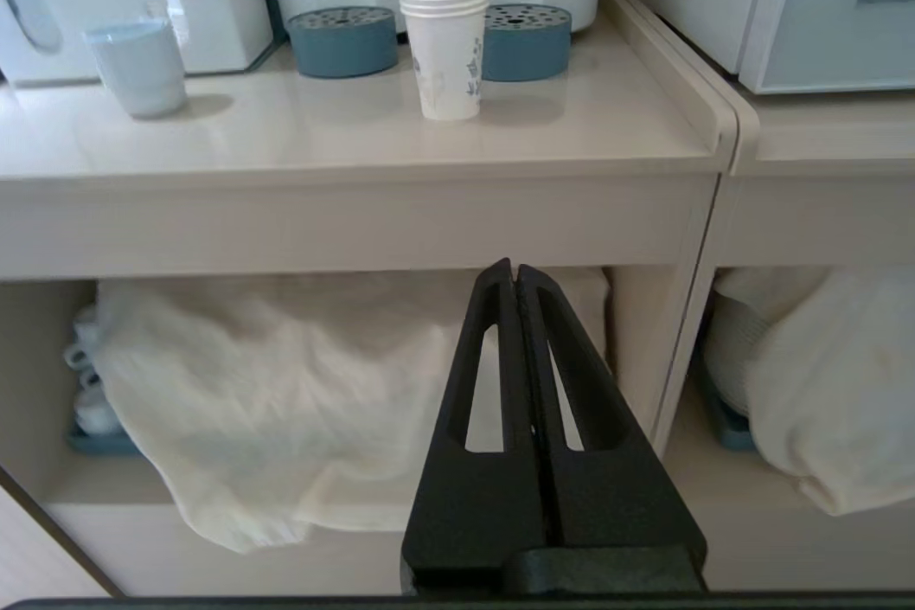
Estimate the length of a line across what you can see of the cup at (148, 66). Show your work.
Physical size ≈ 7.3 cm
Edge pixels: (101, 80), (181, 57)
Apparent size = √((181 − 101)² + (80 − 57)²) = 83 px
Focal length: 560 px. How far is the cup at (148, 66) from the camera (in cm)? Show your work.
Distance = focal length × physical size / apparent size = 560 × 7.3 / 83 = 49.3 cm
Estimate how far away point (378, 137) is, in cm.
47.9
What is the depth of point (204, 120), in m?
0.528
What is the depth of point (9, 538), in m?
0.800
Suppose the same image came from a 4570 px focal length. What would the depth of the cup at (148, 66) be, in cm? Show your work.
Distance = focal length × physical size / apparent size = 4570 × 7.3 / 83 = 401.9 cm
